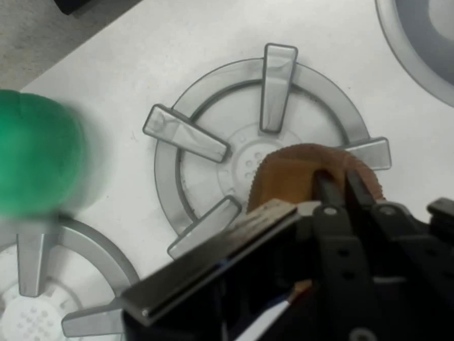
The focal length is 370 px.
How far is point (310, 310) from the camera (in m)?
0.087
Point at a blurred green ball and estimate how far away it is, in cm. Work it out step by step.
Location: (14, 152)
Edge pixels: (18, 91), (18, 219)
Apparent size = 219 - 91 = 128 px
Physical size ≈ 6.7 cm
Depth = focal length · physical size / apparent size = 370 · 6.7 / 128 = 19.4 cm
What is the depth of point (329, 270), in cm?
9.1
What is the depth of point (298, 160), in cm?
17.8
